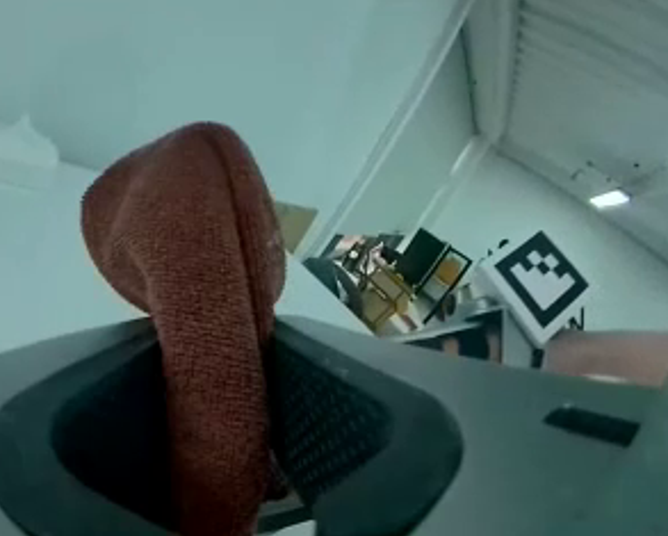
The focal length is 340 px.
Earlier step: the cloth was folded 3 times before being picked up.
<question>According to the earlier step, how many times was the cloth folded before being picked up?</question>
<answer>3 times</answer>
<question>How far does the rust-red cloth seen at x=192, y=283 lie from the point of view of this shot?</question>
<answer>about 8.1 cm</answer>
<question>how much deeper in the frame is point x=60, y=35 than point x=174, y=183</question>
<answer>about 25.8 cm</answer>
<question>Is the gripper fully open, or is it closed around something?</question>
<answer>Closed around something</answer>
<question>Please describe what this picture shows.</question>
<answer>The picture shows a reddish-brown cloth held in a dark gripper, with a black-and-white square marker, assorted furniture and equipment, and pale walls and ceiling in the background of a tilted indoor view.</answer>
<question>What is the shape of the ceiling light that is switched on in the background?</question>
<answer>The ceiling light appears roughly rectangular.</answer>
